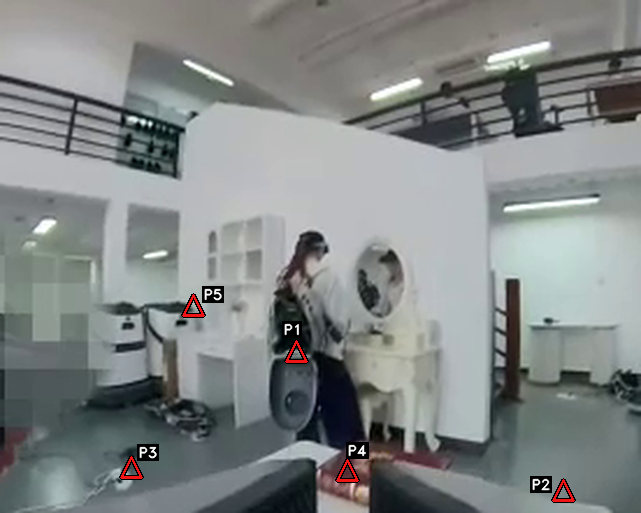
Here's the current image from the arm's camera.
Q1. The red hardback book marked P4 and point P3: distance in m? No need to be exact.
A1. 2.1 metres

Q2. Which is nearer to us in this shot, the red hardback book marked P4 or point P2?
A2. the red hardback book marked P4

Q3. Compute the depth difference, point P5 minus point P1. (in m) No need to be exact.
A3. 2.1 metres

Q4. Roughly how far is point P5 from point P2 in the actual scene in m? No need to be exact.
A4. 4.0 metres

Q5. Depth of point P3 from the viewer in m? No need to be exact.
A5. 1.9 metres

